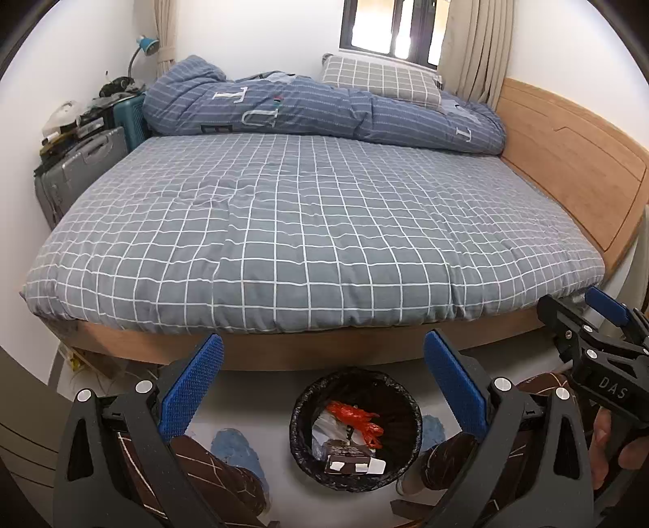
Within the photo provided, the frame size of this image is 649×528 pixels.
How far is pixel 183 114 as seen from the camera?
0.843 meters

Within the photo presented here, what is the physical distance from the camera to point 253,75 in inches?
40.47

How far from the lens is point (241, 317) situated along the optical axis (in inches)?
13.41

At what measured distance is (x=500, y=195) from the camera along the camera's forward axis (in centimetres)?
72.6

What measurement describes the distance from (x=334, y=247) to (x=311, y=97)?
78.5cm

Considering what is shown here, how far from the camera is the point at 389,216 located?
1.663ft

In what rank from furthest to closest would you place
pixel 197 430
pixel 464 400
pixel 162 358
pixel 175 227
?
pixel 197 430 → pixel 162 358 → pixel 175 227 → pixel 464 400

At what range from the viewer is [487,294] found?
1.313 ft

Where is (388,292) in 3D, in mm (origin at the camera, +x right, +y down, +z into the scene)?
(101, 39, 367)

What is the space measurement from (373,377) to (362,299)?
0.848 ft

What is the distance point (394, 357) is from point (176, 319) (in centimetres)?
45.4

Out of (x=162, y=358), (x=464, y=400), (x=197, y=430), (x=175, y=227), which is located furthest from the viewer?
(x=197, y=430)

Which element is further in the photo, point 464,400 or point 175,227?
point 175,227

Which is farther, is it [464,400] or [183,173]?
[183,173]

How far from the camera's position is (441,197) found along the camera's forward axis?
2.034ft

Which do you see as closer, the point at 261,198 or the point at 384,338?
the point at 384,338

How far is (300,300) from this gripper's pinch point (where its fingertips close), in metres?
0.220

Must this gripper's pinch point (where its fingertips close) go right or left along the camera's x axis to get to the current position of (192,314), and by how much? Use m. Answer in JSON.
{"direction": "left", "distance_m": 0.192}

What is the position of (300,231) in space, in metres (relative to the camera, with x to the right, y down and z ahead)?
(-0.038, -0.062, 0.436)

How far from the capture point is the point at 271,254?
14.77 inches

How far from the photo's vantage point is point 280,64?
1051 mm

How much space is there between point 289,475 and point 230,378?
0.363 metres

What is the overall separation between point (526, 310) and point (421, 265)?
417 mm

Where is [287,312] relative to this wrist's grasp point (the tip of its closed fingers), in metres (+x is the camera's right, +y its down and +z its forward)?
(-0.048, 0.030, 0.213)

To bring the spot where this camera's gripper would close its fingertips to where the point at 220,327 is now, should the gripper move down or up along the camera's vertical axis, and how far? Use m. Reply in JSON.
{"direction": "down", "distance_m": 0.056}

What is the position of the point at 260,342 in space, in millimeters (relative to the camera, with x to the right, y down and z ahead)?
(-109, 133, 415)

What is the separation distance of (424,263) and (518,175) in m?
1.281
